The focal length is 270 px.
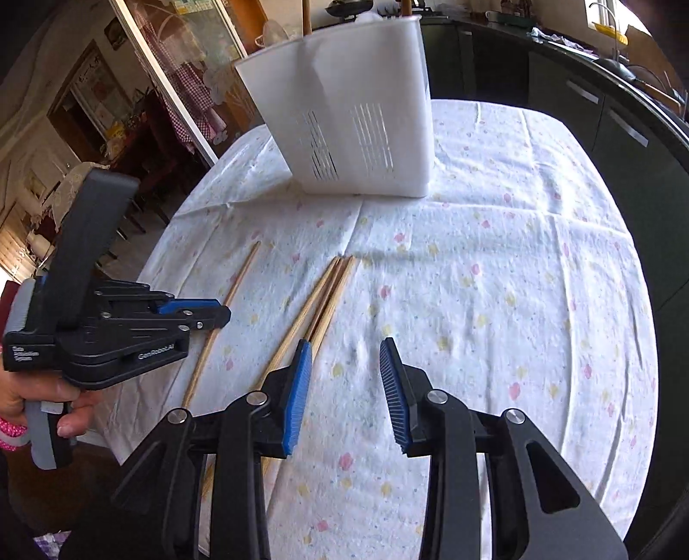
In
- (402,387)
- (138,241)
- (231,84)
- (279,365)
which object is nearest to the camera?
(402,387)

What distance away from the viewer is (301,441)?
147 millimetres

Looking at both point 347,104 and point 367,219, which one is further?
point 367,219

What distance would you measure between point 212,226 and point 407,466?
31.6 cm

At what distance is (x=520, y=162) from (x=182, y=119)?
3.771 ft

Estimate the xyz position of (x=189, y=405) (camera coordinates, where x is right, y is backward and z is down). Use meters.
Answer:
(-0.129, -0.180, 0.102)

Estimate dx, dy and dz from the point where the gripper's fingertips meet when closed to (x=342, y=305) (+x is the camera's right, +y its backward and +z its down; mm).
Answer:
(-1, -61, -22)

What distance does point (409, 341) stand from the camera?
0.538 ft

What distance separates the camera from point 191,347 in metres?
0.209

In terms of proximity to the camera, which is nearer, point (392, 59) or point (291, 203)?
point (392, 59)

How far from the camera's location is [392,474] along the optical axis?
124mm

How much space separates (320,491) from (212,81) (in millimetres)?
1519

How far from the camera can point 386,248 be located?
204 millimetres

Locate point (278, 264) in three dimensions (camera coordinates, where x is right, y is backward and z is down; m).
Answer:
(-0.055, -0.227, -0.017)

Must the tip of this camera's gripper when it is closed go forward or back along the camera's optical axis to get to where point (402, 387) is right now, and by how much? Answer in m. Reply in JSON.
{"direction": "back", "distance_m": 0.046}

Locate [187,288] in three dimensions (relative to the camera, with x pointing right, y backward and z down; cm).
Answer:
(-16.7, -25.1, 0.4)

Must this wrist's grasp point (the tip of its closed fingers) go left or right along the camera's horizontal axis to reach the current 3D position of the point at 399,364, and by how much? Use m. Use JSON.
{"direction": "right", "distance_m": 0.021}

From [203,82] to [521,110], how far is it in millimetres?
1316

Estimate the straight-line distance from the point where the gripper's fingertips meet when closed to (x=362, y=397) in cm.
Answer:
4.3

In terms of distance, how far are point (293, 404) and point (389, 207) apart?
19.3 centimetres

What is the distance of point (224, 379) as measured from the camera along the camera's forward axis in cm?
18.5

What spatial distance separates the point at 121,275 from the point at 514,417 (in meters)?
2.615

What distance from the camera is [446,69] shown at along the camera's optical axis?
3.865ft

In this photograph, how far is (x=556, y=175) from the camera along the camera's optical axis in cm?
19.7

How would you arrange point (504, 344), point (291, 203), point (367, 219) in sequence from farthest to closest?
point (291, 203)
point (367, 219)
point (504, 344)

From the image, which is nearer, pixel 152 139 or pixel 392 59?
pixel 392 59

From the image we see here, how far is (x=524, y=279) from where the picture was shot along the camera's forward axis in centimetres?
16.0
